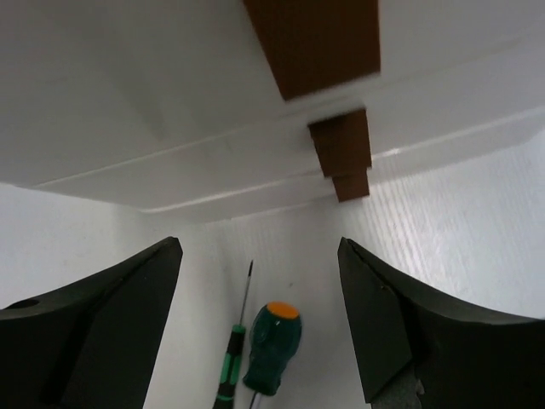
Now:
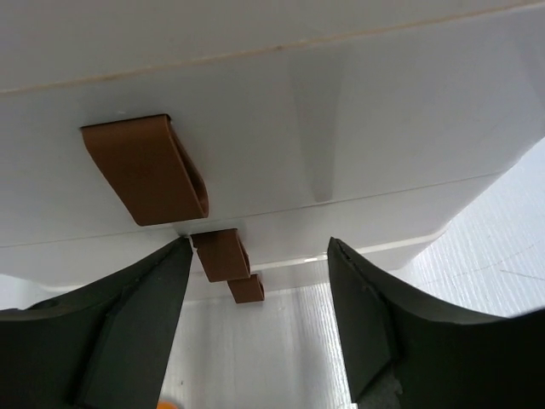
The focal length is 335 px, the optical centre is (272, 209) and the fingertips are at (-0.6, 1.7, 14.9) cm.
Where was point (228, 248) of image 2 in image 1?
[352, 137]
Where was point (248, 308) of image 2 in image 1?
[349, 206]
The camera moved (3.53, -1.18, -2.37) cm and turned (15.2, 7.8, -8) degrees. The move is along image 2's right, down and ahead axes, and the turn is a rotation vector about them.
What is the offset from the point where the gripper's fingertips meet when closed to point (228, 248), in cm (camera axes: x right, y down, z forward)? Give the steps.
In image 1: (352, 137)
Lens distortion: small
Corrected for the turn = (352, 137) rotated by (-15.2, -7.8, 8) degrees = (307, 236)
Shift in x = 307 - 228 = 79 px
Pixels from centre = 307 - 272 = 35 px
Depth = (focal length * move right - pixels from centre * move ahead) / shift = (335 * 3.53 - 35 * (-2.37)) / 79 = (1182.55 - (-82.95)) / 79 = 1265.5 / 79 = 16.0 cm
Right of the camera = (x - centre x) * depth / focal length = (228 - 272) * 16.0 / 335 = -2.1 cm
Down from the camera = (y - centre y) * depth / focal length = (248 - 209) * 16.0 / 335 = 1.9 cm
Offset = (right, down, depth) - fingertips = (-2.1, 1.9, 16.0) - (-0.6, 1.7, 14.9) = (-1.5, 0.2, 1.1) cm
Between the fingers? yes
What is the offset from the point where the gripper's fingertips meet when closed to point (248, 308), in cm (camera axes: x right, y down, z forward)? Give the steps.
In image 1: (349, 206)
Lens distortion: small
Corrected for the turn = (349, 206) rotated by (-15.2, -7.8, 8) degrees = (297, 304)
Shift in x = 297 - 248 = 49 px
Pixels from centre = 297 - 272 = 25 px
Depth = (focal length * move right - pixels from centre * move ahead) / shift = (335 * 3.53 - 25 * (-2.37)) / 49 = (1182.55 - (-59.25)) / 49 = 1241.8 / 49 = 25.3 cm
Right of the camera = (x - centre x) * depth / focal length = (248 - 272) * 25.3 / 335 = -1.8 cm
Down from the camera = (y - centre y) * depth / focal length = (308 - 209) * 25.3 / 335 = 7.5 cm
Offset = (right, down, depth) - fingertips = (-1.8, 7.5, 25.3) - (-0.6, 1.7, 14.9) = (-1.2, 5.8, 10.4) cm
Between the fingers? no
